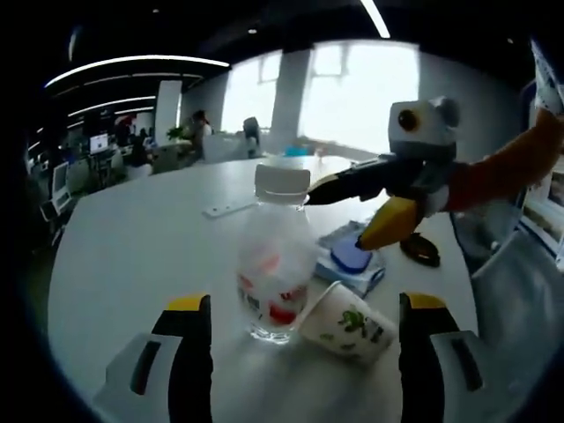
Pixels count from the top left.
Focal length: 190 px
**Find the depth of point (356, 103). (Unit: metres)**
2.18 metres

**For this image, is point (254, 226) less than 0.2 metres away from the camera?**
Yes

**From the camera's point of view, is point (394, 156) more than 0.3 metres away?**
No

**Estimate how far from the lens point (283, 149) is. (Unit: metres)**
2.07 metres

